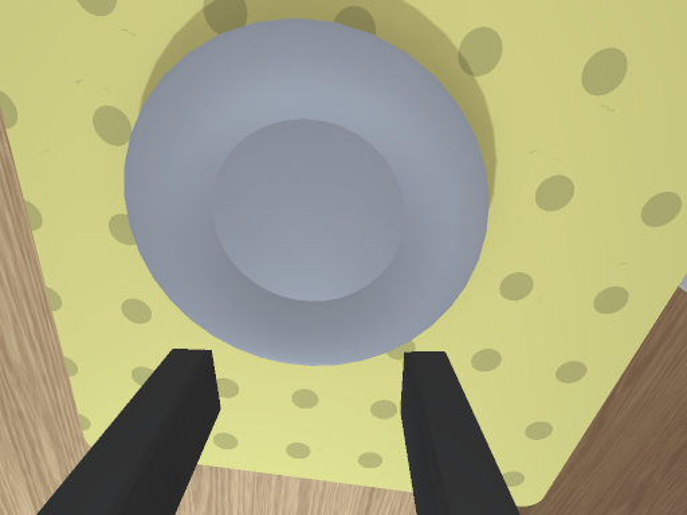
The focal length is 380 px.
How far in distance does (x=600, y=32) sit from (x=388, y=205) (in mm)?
116

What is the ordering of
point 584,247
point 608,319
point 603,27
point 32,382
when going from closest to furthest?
1. point 603,27
2. point 584,247
3. point 608,319
4. point 32,382

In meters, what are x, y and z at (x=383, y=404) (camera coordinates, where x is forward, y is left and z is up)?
(0.266, -0.028, -0.103)

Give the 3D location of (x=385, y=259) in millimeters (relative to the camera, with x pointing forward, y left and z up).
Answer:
(210, -24, -1)

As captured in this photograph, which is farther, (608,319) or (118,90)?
(608,319)

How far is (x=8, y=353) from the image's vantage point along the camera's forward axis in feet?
0.854

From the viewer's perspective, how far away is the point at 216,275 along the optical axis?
0.703ft

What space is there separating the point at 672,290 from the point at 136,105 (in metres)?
0.305

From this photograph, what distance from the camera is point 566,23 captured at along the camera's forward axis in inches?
6.33

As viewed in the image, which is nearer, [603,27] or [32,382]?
[603,27]

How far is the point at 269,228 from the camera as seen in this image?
0.205m

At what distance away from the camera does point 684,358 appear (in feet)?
3.306

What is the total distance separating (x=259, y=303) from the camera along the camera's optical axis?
0.732ft

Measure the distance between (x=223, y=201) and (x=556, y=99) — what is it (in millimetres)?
169

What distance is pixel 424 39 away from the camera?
0.544 feet

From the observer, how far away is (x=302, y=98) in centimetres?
17.1

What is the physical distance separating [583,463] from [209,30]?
60.34 inches

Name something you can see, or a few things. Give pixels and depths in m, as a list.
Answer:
- plate [306, 192]: 0.195 m
